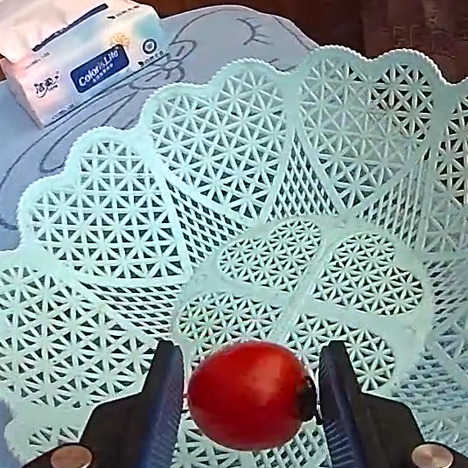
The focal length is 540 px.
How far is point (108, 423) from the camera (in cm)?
9.0
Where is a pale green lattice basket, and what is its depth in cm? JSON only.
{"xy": [340, 176], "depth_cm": 24.6}
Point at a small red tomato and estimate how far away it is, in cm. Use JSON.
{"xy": [248, 394], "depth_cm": 11.0}
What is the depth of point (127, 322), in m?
0.213
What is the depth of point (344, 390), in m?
0.099
